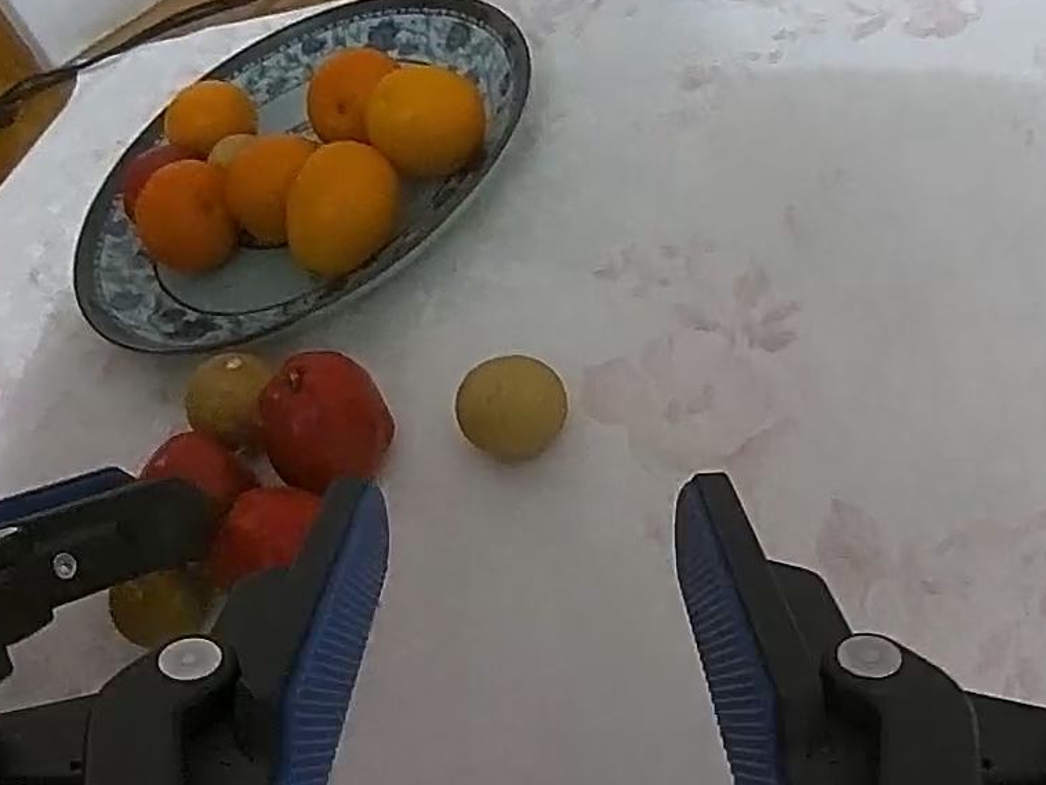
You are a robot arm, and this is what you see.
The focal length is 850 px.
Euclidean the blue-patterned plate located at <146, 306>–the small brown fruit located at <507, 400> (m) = 0.146
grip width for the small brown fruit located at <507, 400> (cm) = 2.5
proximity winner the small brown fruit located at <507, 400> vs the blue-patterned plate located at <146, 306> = small brown fruit
